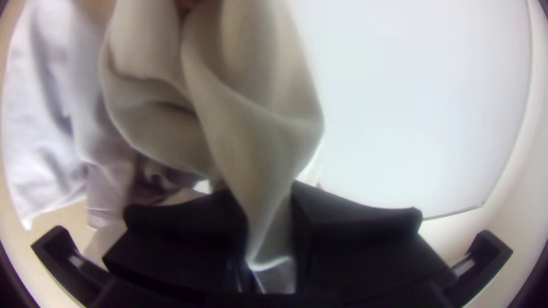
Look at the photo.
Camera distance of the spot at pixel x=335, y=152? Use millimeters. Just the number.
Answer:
463
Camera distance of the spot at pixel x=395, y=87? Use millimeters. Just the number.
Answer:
366
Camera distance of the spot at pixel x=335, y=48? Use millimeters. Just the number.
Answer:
351
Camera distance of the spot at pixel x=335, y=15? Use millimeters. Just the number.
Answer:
320
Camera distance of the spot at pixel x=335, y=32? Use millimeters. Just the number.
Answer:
337
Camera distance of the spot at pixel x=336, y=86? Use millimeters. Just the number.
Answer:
387
